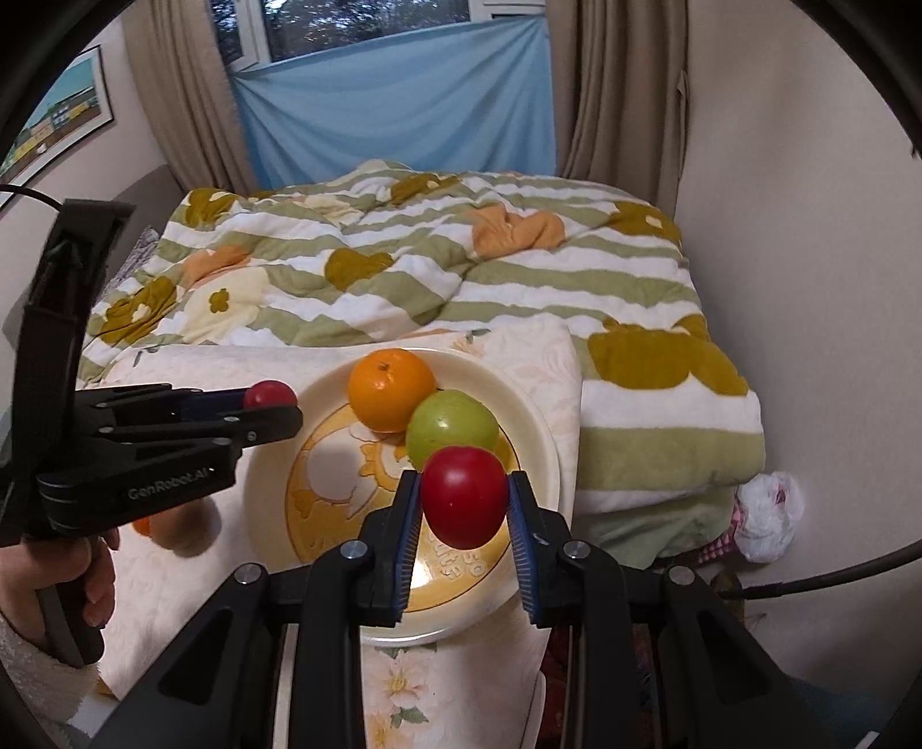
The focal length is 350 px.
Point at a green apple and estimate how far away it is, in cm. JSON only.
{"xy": [452, 427], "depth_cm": 19.4}
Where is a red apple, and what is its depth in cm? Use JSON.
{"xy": [465, 498], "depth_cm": 10.6}
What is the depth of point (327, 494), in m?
0.224
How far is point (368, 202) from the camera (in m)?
0.915
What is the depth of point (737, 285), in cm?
61.7
